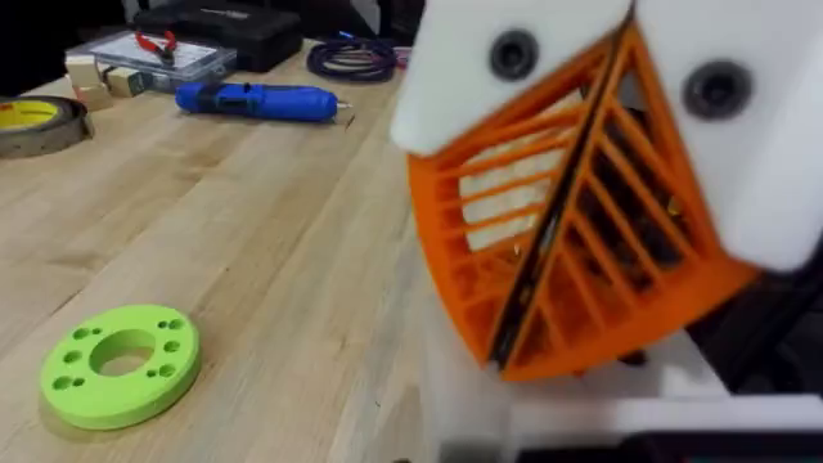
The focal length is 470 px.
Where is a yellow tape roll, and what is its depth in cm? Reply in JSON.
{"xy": [39, 122], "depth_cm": 53.3}
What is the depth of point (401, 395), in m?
0.320
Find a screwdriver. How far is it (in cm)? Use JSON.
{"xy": [259, 100], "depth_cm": 60.2}
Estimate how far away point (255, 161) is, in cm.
54.2
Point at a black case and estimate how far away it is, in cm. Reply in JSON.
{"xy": [212, 19], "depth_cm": 76.3}
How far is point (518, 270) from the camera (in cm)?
13.0
